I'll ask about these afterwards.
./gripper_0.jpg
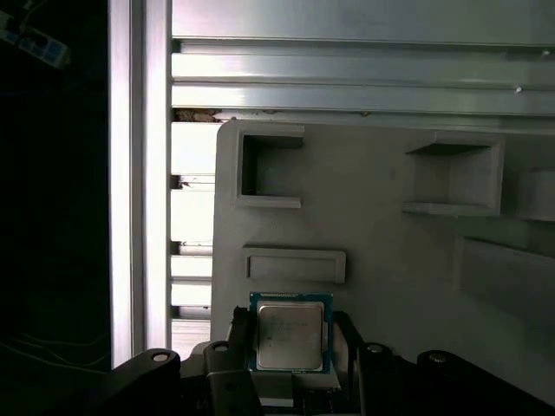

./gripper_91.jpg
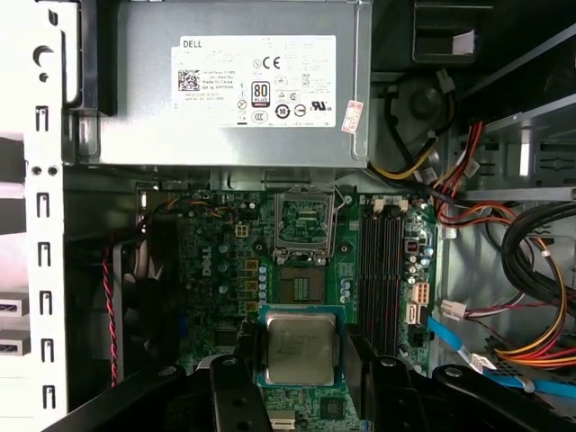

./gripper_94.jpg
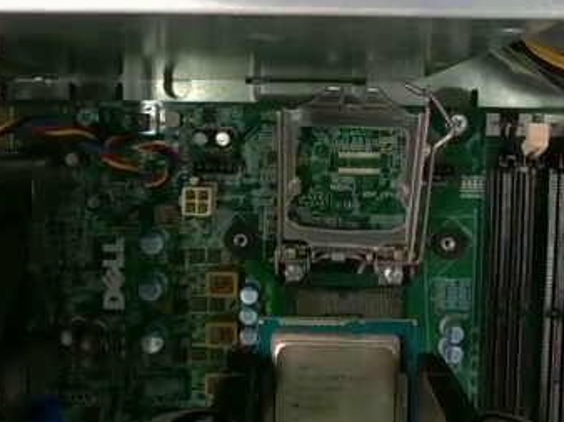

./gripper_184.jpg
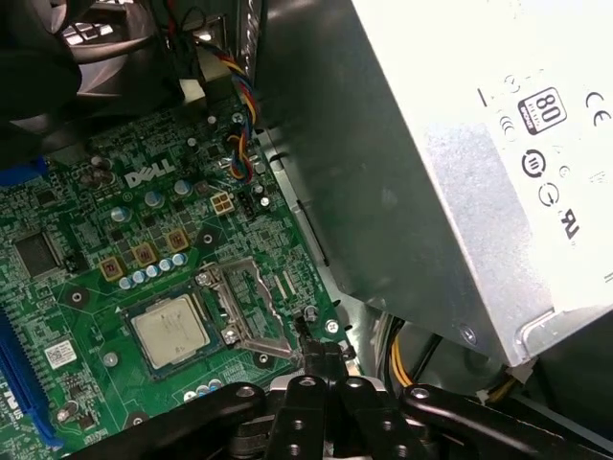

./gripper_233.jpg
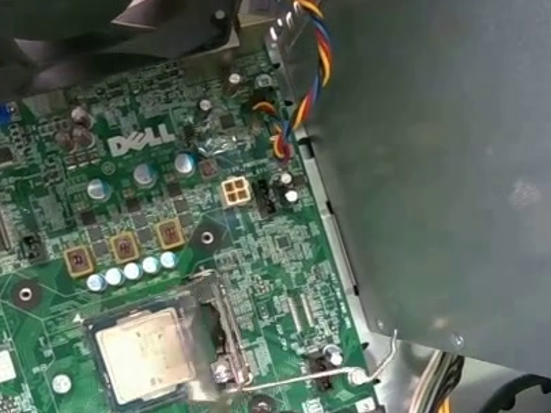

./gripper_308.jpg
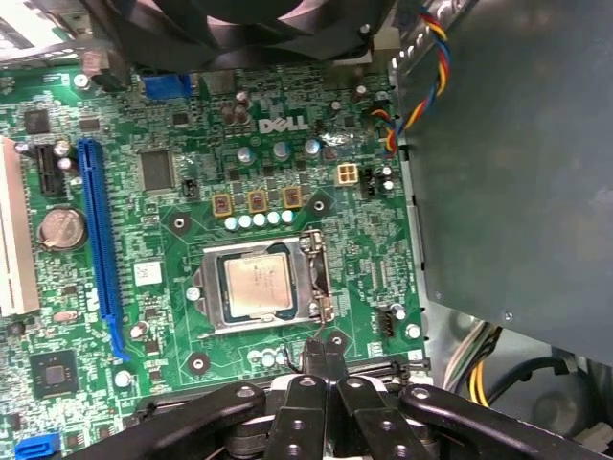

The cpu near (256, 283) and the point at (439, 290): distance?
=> About 99 mm, straight-line.
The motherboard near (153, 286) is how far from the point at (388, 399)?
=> Looks like 139 mm.
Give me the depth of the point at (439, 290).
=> The point at (439, 290) sits about 206 mm away.
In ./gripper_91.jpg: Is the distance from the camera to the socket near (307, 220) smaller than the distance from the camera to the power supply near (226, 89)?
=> nope
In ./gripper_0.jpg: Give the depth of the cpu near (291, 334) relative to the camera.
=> Maybe 154 mm.
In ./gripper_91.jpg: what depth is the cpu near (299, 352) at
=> Estimated at 155 mm.
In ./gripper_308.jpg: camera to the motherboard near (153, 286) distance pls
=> Roughly 199 mm from the viewpoint.
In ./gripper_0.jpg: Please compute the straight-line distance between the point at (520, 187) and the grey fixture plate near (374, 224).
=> My estimate is 87 mm.
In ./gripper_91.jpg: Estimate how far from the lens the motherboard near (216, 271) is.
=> The motherboard near (216, 271) sits about 317 mm away.
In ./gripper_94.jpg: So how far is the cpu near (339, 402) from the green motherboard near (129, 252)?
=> roughly 115 mm
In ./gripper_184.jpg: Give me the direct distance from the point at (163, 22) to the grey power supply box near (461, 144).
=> I get 96 mm.
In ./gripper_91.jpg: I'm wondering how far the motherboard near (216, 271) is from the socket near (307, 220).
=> It comes to 92 mm.
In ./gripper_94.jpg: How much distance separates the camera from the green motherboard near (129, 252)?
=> Around 244 mm.
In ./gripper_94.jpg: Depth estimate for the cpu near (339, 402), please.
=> Close to 157 mm.
